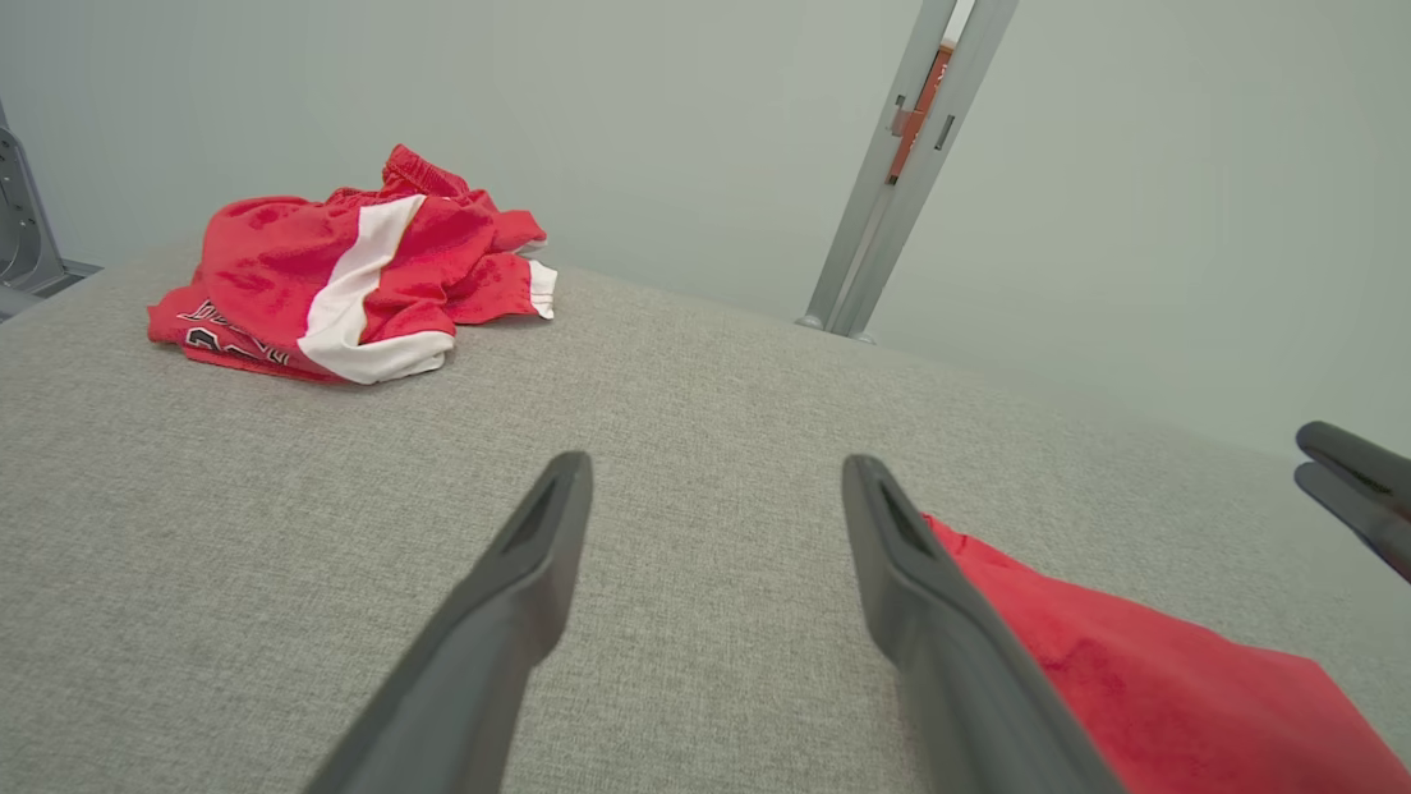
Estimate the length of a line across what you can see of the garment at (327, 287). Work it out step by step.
Real size ≈ 22.6 cm
Edges: (172, 342), (532, 217)
Apparent size = √((532 − 172)² + (342 − 217)²) = 381 px
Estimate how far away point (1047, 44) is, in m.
0.592
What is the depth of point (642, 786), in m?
0.190
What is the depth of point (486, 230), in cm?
38.2
